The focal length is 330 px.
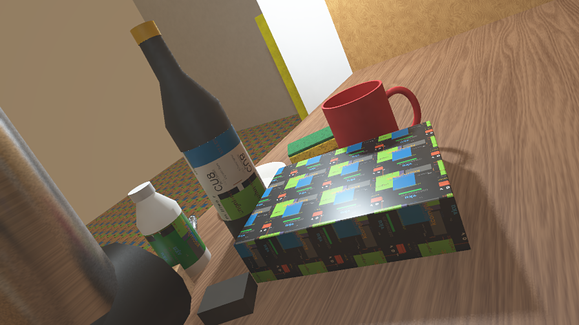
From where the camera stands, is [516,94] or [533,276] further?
[516,94]

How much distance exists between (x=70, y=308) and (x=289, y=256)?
19.4cm

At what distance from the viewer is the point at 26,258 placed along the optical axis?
17.3 cm

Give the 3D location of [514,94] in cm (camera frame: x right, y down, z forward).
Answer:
(33.8, -10.2, 49.8)

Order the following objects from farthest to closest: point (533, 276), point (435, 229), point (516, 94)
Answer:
point (516, 94)
point (435, 229)
point (533, 276)

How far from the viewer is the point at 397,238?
0.292 metres

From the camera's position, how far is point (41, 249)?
0.589ft

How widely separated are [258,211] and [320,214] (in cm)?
9.6

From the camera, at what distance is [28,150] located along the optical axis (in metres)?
0.193

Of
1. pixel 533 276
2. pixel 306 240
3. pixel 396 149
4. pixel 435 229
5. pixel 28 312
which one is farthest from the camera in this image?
pixel 396 149

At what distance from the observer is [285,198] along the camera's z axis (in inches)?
15.34

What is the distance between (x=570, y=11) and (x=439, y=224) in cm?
78.4

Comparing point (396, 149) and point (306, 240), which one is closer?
point (306, 240)

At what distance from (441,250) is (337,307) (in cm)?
10.2

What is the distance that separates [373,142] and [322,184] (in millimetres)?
96

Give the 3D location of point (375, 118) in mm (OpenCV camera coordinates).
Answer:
(114, -58, 438)

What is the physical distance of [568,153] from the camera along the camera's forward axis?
331 millimetres

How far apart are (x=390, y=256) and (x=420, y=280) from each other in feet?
0.114

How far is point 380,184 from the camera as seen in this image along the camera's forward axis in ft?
1.064

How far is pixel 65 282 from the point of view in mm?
187

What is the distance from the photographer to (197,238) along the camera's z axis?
452 mm

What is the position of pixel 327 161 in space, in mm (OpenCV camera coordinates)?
(50, -1, 434)

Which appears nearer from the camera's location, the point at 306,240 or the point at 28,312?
the point at 28,312
